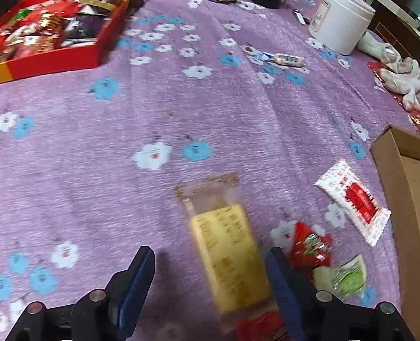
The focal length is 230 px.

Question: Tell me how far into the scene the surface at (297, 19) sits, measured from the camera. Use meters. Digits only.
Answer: 0.331

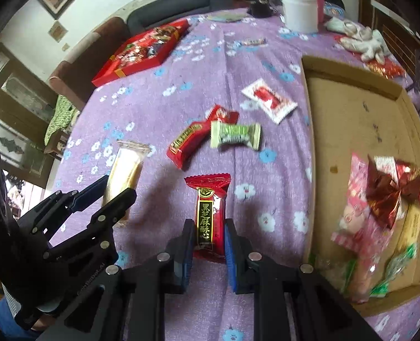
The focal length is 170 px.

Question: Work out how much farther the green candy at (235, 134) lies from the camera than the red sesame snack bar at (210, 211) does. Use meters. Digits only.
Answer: 0.065

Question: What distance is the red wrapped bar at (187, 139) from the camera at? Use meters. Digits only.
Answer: 0.198

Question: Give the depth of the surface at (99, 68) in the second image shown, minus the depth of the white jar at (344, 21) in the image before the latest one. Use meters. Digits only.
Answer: 0.786

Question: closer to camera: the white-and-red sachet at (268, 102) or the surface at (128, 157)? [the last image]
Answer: surface at (128, 157)

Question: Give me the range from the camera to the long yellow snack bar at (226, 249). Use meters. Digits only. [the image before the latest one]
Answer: 0.129

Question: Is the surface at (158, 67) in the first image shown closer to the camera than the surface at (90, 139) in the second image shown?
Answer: yes

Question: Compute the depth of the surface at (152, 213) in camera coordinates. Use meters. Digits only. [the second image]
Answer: 0.194

